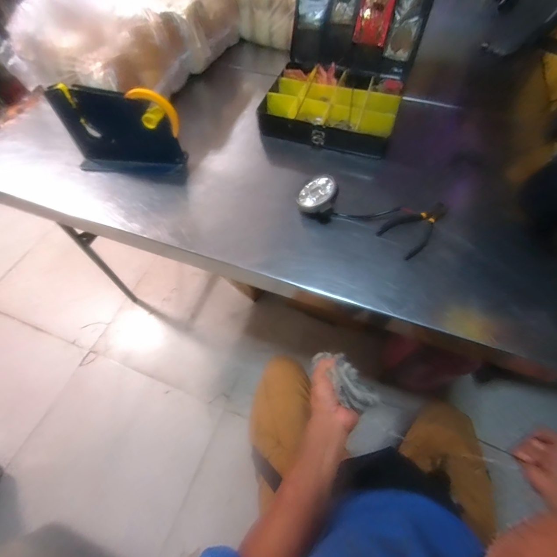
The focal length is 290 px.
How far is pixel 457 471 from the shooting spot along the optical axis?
54.0 centimetres

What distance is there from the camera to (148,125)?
1.838ft

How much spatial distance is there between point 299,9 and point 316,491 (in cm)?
97.0

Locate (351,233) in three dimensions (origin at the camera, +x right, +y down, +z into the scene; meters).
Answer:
(0.134, -0.084, 0.542)

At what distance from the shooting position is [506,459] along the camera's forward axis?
514 mm

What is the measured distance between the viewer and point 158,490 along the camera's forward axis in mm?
922

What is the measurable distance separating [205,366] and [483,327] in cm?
94.4

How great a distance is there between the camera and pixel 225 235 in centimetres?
54.9

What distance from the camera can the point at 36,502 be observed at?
0.928 metres

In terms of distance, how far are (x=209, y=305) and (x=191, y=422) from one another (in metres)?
0.470

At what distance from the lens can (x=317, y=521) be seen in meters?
0.354

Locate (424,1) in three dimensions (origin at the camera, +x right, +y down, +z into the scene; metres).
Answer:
(0.314, -0.596, 0.634)

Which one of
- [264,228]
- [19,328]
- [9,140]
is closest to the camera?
[264,228]

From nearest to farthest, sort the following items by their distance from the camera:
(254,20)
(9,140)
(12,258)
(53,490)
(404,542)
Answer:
(404,542) < (9,140) < (254,20) < (53,490) < (12,258)

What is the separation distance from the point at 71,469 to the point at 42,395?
0.956 feet

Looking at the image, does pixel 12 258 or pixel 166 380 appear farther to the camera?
pixel 12 258

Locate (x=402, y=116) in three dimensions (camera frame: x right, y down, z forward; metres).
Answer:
(0.292, -0.383, 0.695)

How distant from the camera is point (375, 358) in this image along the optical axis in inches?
44.27

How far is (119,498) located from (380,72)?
4.671 feet

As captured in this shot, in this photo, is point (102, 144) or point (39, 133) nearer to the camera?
point (102, 144)

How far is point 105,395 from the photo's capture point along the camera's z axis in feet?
3.595

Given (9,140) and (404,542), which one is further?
(9,140)

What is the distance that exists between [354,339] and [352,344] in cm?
2.6
